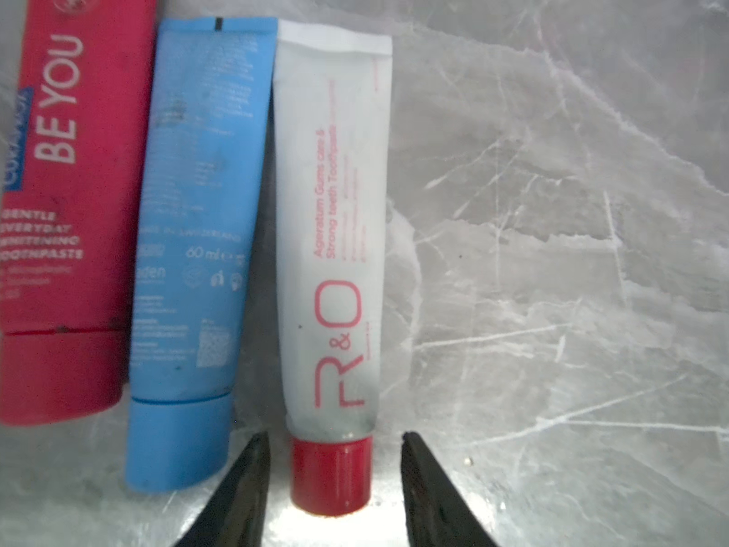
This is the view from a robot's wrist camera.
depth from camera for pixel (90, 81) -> Maybe 3.5 inches.
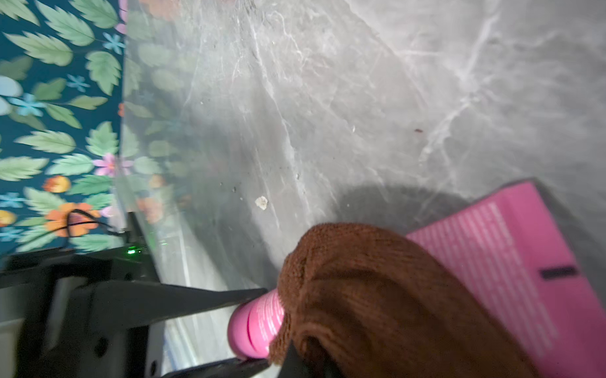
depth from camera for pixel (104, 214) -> Maybe 23.4 inches.
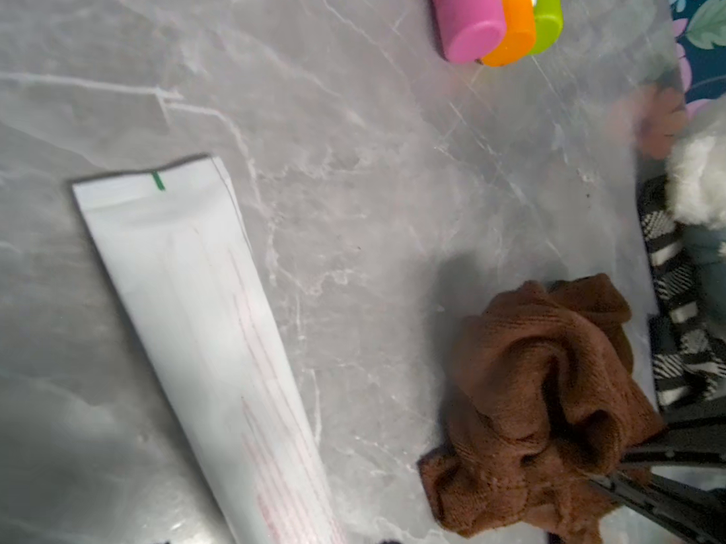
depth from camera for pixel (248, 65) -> Maybe 6.6 inches.
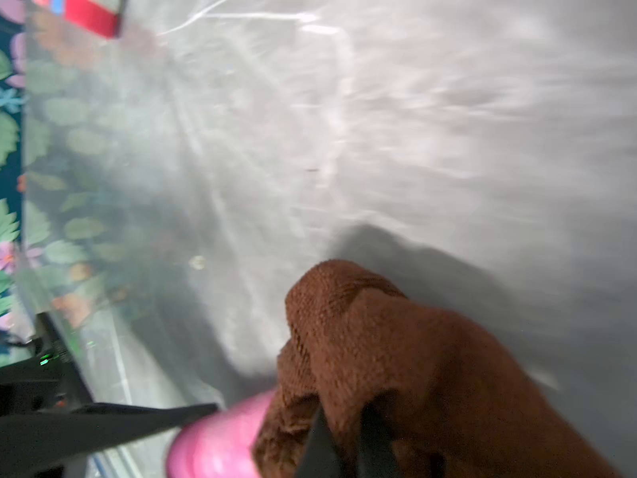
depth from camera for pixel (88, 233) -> Maybe 11.0 inches.
